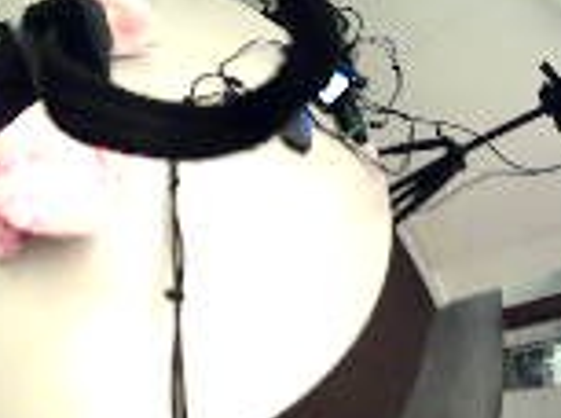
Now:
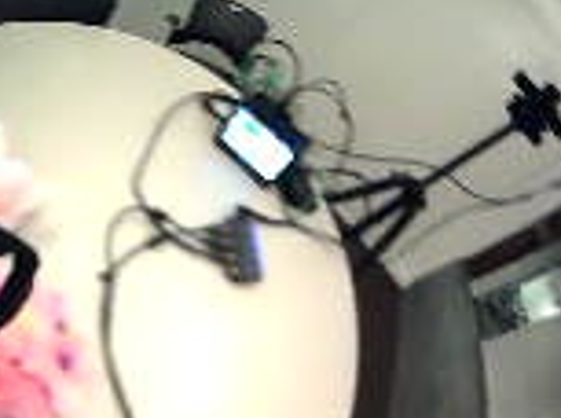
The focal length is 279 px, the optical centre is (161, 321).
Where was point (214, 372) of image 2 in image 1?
[261, 187]
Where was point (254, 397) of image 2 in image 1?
[294, 222]
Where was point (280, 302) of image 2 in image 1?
[324, 175]
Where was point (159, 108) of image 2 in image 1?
[244, 40]
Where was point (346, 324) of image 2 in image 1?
[382, 226]
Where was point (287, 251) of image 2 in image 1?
[335, 151]
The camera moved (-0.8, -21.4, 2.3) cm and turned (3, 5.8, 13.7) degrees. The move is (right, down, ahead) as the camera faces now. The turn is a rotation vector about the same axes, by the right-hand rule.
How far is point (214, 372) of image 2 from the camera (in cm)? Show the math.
In image 1: (261, 187)
Lens distortion: too large to triangulate
Estimated depth ~ 28.8 cm
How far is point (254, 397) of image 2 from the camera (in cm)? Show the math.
In image 1: (294, 222)
Lens distortion: too large to triangulate
Estimated depth ~ 29.2 cm
